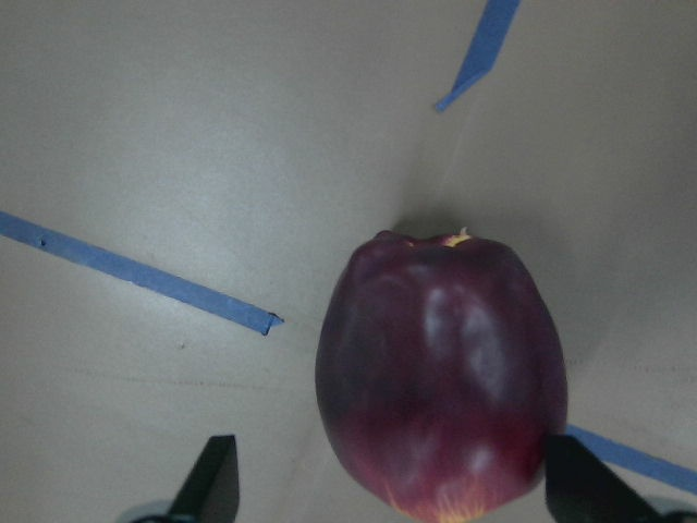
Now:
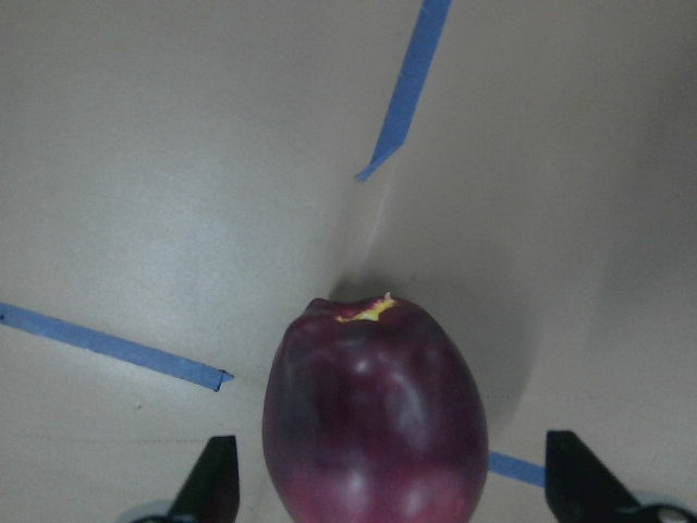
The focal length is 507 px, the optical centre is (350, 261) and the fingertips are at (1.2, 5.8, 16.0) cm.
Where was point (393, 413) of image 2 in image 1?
[469, 348]
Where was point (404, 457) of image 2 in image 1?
[477, 400]
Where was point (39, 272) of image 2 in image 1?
[83, 197]
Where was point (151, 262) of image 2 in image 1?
[203, 191]
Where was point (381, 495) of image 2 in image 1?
[447, 444]
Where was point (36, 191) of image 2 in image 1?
[83, 107]
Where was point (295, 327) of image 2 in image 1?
[361, 251]
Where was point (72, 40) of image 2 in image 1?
out of view
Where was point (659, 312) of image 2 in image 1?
out of view
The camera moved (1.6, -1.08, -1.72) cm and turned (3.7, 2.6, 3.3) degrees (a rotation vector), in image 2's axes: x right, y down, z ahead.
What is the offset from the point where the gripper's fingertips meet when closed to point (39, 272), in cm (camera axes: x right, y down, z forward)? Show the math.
Match in image 1: (83, 197)
Lens distortion: small
Corrected for the turn = (83, 197) rotated by (-3.7, -2.6, -3.3) degrees = (52, 245)
Shift in y = 245 - 272 = -27 px
Pixels from centre = 245 - 261 = -16 px
Depth = (focal length * move down - pixels from centre * move ahead) / shift = (507 * (-1.08) - (-16) * (-1.72)) / (-27) = (-547.56 - 27.52) / (-27) = -575.08 / (-27) = 21.3 cm
Right of the camera = (x - centre x) * depth / focal length = (39 - 350) * 21.3 / 507 = -13.1 cm
Down from the camera = (y - centre y) * depth / focal length = (272 - 261) * 21.3 / 507 = 0.5 cm
Offset = (right, down, depth) - fingertips = (-13.1, 0.5, 21.3) - (1.2, 5.8, 16.0) = (-14.3, -5.3, 5.3) cm
Is that point where the fingertips would close? no
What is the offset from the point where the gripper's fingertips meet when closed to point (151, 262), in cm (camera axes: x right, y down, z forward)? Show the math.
Match in image 1: (203, 191)
Lens distortion: small
Corrected for the turn = (203, 191) rotated by (-3.7, -2.6, -3.3) degrees = (176, 233)
Shift in y = 233 - 262 = -29 px
Pixels from centre = 233 - 261 = -28 px
Depth = (focal length * move down - pixels from centre * move ahead) / shift = (507 * (-1.08) - (-28) * (-1.72)) / (-29) = (-547.56 - 48.16) / (-29) = -595.72 / (-29) = 20.5 cm
Right of the camera = (x - centre x) * depth / focal length = (151 - 350) * 20.5 / 507 = -8.0 cm
Down from the camera = (y - centre y) * depth / focal length = (262 - 261) * 20.5 / 507 = 0.0 cm
Offset = (right, down, depth) - fingertips = (-8.0, 0.0, 20.5) - (1.2, 5.8, 16.0) = (-9.2, -5.8, 4.5) cm
Is that point where the fingertips would close? no
